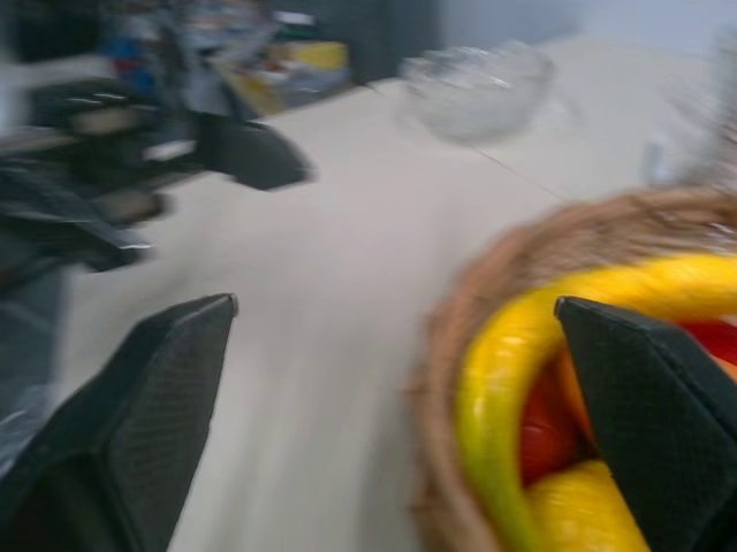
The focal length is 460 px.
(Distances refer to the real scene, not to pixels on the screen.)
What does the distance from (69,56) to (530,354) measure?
7.75 inches

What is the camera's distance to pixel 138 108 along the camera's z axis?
17.8 cm

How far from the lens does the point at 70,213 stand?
131mm

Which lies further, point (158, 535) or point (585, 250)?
point (585, 250)

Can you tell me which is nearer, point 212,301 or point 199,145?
point 212,301

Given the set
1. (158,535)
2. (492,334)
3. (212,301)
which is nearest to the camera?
(158,535)

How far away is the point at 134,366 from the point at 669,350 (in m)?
0.078

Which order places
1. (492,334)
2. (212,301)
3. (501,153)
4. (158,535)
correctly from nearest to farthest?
(158,535)
(212,301)
(492,334)
(501,153)

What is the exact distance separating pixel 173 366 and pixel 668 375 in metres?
0.073

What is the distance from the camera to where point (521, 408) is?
6.08 inches

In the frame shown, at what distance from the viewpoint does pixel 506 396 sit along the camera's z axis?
0.487 ft

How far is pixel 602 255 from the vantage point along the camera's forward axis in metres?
0.208

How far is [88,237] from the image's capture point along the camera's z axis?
0.424 feet

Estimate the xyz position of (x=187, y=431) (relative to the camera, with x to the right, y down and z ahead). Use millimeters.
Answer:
(-29, 26, 74)

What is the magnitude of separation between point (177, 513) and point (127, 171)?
14.8 cm

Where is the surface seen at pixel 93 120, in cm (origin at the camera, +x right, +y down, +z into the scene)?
(-9.9, -5.7, 16.6)

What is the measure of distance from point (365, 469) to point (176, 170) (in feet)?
0.539

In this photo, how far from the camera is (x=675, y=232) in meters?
0.206

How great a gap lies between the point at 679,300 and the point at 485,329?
7.8cm

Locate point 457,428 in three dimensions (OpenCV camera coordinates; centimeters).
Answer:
(3.0, 4.8, 14.1)

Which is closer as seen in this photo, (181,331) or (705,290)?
(181,331)

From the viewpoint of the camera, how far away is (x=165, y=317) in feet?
0.248

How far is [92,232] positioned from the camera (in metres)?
0.128
